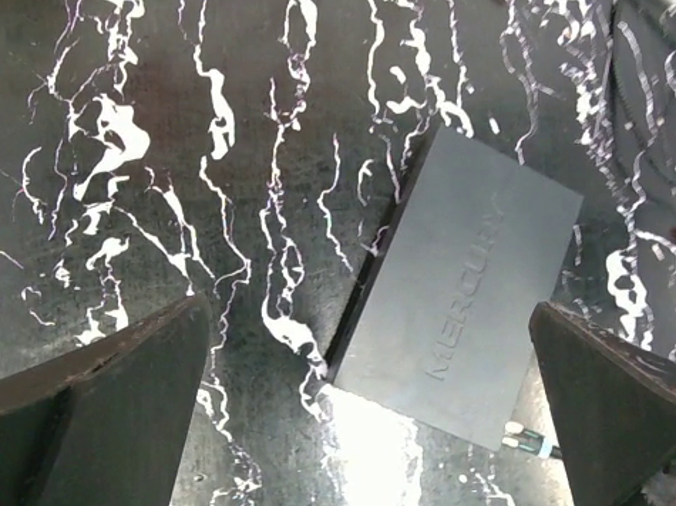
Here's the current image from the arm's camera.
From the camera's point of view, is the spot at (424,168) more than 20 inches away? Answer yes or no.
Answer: No
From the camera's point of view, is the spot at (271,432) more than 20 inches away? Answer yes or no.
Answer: No
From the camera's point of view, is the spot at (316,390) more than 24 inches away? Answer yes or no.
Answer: No
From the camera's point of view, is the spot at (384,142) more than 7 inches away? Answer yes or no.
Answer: Yes
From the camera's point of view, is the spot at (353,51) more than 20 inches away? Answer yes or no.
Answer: No
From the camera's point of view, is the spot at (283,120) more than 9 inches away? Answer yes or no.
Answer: Yes
